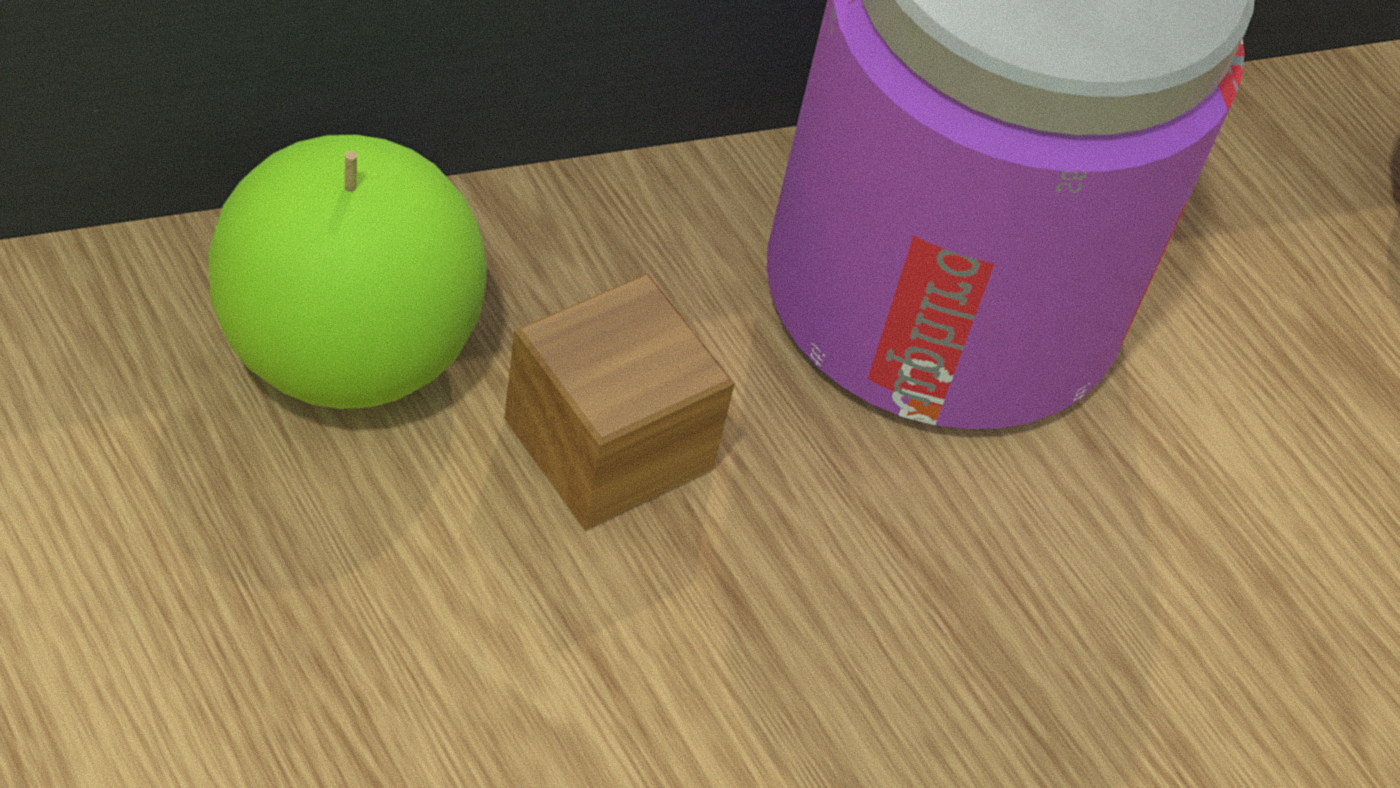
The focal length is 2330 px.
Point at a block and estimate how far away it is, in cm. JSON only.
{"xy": [616, 400], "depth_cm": 49.4}
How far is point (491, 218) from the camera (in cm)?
56.4
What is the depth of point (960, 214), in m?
0.482
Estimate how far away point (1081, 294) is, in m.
0.504
